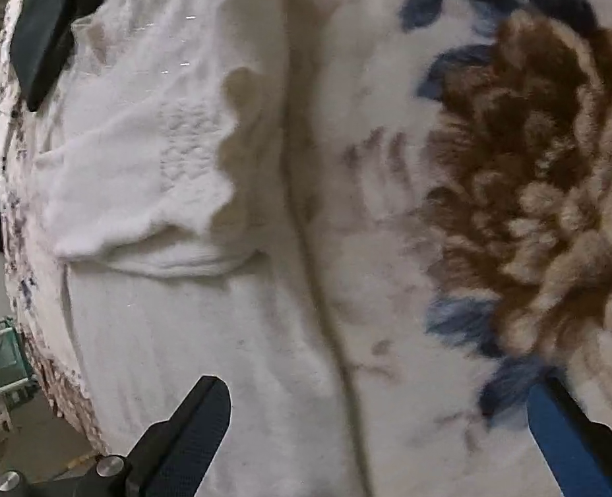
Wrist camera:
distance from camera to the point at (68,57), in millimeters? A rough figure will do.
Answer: Approx. 496 mm.
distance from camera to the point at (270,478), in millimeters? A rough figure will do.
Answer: Approx. 329 mm.
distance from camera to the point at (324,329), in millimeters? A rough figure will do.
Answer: Approx. 266 mm.
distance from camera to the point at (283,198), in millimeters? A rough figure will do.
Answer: Approx. 265 mm.
